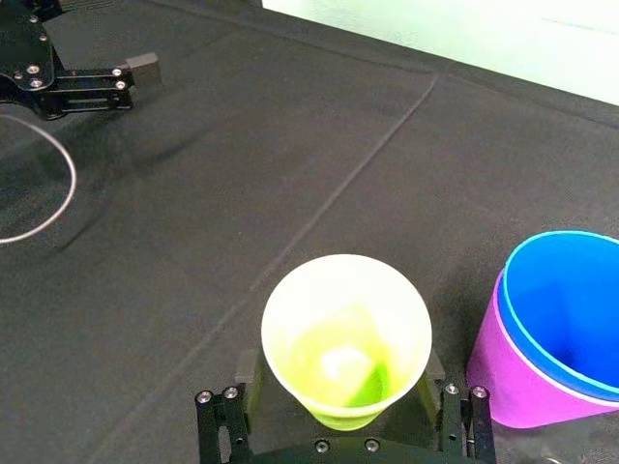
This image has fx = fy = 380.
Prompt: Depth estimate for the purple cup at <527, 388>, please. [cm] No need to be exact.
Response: Looks like 14cm.

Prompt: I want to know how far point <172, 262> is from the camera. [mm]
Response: The camera is 269mm from point <172, 262>.

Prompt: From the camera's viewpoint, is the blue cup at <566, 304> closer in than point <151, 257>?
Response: Yes

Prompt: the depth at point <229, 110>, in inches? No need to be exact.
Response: Close to 15in.

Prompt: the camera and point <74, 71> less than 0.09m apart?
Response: No

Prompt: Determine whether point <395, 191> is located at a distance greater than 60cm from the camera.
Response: No

